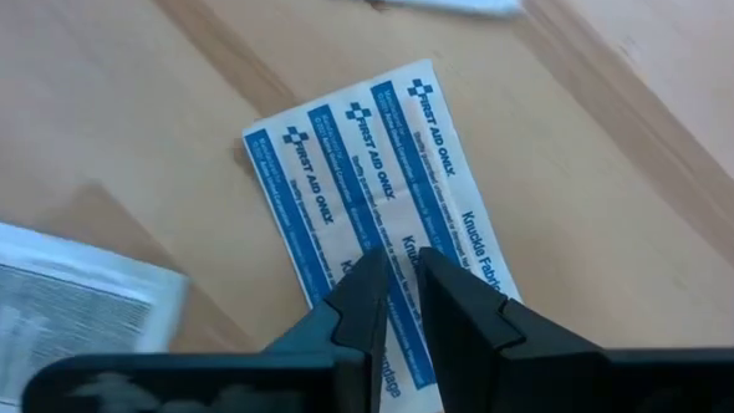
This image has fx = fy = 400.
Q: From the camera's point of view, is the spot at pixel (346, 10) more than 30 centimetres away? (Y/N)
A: N.
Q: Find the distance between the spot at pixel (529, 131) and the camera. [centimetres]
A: 11.1 centimetres.
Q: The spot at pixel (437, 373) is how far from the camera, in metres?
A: 0.089 metres.
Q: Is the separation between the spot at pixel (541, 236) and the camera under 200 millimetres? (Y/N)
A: Y.
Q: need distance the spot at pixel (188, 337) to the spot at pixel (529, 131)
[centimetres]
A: 10.7 centimetres.
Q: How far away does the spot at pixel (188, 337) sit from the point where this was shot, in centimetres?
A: 10.6 centimetres.
